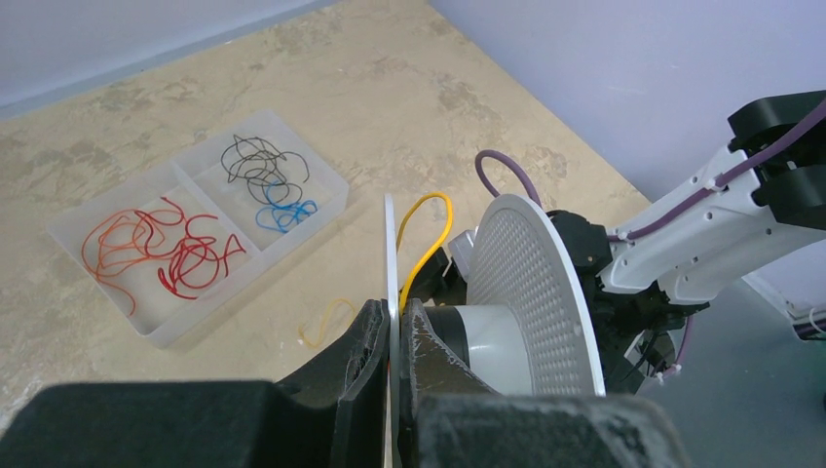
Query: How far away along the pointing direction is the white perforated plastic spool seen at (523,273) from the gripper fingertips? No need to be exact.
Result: 3 centimetres from the fingertips.
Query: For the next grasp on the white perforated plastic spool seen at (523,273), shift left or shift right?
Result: From what I can see, right.
